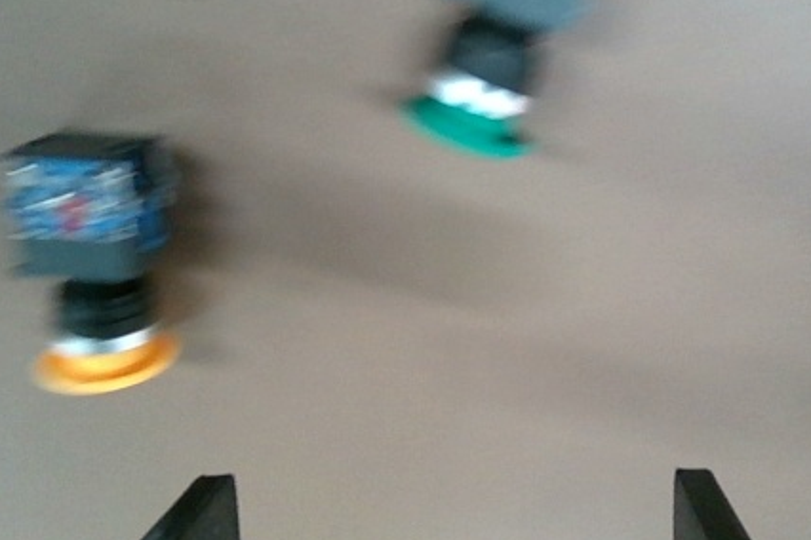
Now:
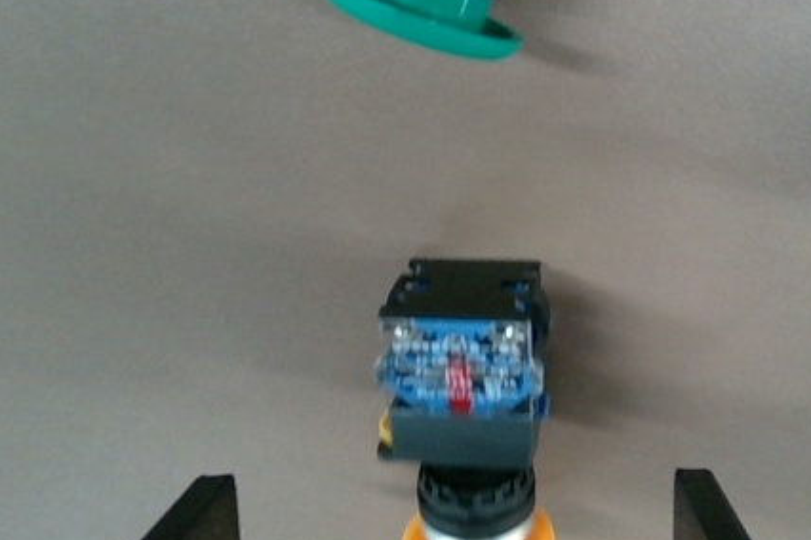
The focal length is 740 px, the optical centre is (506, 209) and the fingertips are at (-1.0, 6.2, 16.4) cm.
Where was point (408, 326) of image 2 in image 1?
[26, 166]
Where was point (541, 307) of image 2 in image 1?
[150, 166]
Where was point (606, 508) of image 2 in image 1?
[228, 338]
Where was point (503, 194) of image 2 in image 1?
[125, 83]
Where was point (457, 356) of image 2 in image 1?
[68, 191]
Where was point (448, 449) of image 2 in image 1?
[64, 265]
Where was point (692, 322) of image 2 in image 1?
[277, 190]
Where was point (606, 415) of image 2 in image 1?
[223, 264]
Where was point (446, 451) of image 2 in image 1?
[63, 267]
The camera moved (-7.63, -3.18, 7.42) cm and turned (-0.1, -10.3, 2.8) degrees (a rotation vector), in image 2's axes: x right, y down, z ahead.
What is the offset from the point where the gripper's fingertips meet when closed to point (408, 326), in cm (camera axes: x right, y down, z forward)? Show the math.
In image 1: (26, 166)
Lens distortion: small
Corrected for the turn = (26, 166) rotated by (0.1, 10.3, -2.8) degrees = (195, 187)
Parallax in x = 195 − 408 = -213 px
Pixels from centre = 195 − 506 = -311 px
Depth = (focal length × move right − pixels from centre × move ahead) / parallax = (740 × (-7.63) − (-311) × 7.42) / (-213) = (-5646.2 − (-2307.62)) / (-213) = -3338.58 / (-213) = 15.7 cm
Right of the camera = (x − centre x) × depth / focal length = (408 − 506) × 15.7 / 740 = -2.1 cm
Down from the camera = (y − centre y) × depth / focal length = (326 − 209) × 15.7 / 740 = 2.5 cm
From the fingertips = (right, down, depth) − fingertips = (-2.1, 2.5, 15.7) − (-1.0, 6.2, 16.4) = (-1.1, -3.7, -0.7) cm
Would closing now pinch that exact spot? no
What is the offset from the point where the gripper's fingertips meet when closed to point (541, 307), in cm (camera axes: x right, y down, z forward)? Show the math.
In image 1: (150, 166)
Lens distortion: small
Corrected for the turn = (150, 166) rotated by (0.1, 10.3, -2.8) degrees = (301, 181)
Parallax in x = 301 − 541 = -240 px
Pixels from centre = 301 − 506 = -205 px
Depth = (focal length × move right − pixels from centre × move ahead) / parallax = (740 × (-7.63) − (-205) × 7.42) / (-240) = (-5646.2 − (-1521.1)) / (-240) = -4125.1 / (-240) = 17.2 cm
Right of the camera = (x − centre x) × depth / focal length = (541 − 506) × 17.2 / 740 = 0.8 cm
Down from the camera = (y − centre y) × depth / focal length = (307 − 209) × 17.2 / 740 = 2.3 cm
From the fingertips = (right, down, depth) − fingertips = (0.8, 2.3, 17.2) − (-1.0, 6.2, 16.4) = (1.8, -3.9, 0.8) cm
Would closing now pinch that exact spot? no
